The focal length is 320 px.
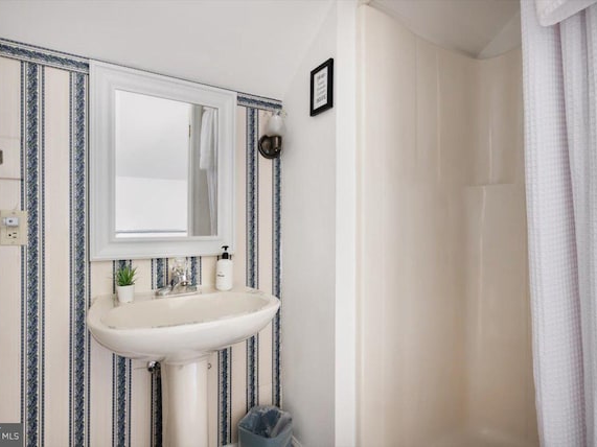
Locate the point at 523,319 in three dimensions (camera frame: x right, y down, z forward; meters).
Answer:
(1.02, 0.44, 1.52)

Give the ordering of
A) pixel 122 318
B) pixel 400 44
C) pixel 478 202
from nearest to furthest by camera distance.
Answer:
pixel 122 318 < pixel 400 44 < pixel 478 202

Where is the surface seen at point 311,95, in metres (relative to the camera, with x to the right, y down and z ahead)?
(0.05, -0.54, 1.36)

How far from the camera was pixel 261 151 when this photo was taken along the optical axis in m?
1.55

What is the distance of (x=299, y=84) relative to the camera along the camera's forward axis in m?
1.47

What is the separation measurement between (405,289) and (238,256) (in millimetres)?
756

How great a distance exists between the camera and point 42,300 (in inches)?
44.0

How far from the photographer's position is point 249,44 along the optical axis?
53.5 inches

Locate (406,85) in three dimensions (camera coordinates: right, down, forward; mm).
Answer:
(443, -574, 1355)

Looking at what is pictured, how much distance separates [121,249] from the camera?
124 centimetres

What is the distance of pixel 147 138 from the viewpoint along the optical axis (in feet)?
4.32

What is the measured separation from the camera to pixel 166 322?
1.23 m

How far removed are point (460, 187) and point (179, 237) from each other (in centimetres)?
133

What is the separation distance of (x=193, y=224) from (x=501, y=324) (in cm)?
152

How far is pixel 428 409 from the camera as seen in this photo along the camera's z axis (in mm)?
1446

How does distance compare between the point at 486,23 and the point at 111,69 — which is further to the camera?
the point at 486,23

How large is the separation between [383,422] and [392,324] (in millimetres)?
383

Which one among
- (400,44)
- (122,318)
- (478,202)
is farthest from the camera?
(478,202)

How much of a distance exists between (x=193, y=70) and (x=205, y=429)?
144 cm

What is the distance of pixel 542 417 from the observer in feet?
2.48

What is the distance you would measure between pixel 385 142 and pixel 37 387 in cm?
157

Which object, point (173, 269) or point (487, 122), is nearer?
point (173, 269)

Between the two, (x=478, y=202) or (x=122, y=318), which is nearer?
(x=122, y=318)
